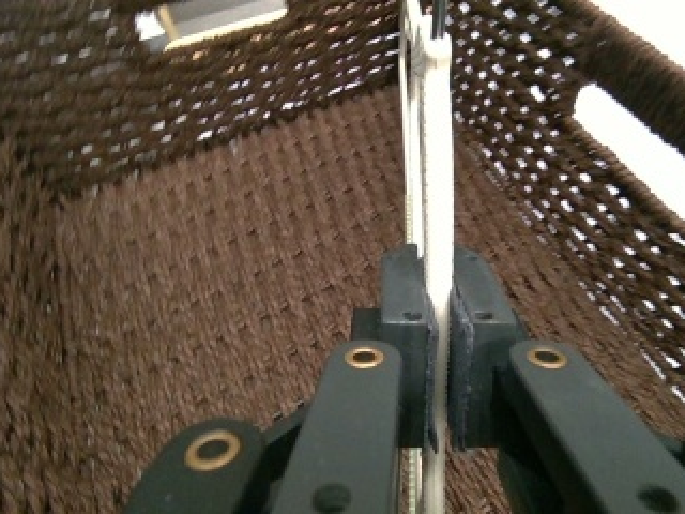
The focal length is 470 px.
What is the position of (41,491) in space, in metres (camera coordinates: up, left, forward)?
(-0.085, 0.109, 0.178)

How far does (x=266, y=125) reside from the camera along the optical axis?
1.030 ft

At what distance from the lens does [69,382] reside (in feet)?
0.758

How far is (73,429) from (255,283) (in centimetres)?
10.4

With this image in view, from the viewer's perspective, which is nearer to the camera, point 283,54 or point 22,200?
point 22,200

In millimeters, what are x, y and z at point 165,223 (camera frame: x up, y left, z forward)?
(20, 103, 281)

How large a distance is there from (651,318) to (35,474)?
0.262 m

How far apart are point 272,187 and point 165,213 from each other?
6.5cm

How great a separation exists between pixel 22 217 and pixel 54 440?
0.369 feet

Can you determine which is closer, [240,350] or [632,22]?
[240,350]

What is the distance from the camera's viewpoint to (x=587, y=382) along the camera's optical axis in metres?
0.063

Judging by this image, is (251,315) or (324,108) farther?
(324,108)

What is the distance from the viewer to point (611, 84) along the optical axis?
0.589 feet

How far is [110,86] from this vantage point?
0.259 metres

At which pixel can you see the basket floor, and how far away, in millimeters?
(195, 290), 257 millimeters

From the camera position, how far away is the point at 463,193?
0.279m

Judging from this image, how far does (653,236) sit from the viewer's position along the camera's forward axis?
0.188 metres

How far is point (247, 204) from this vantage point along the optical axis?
28.5 centimetres
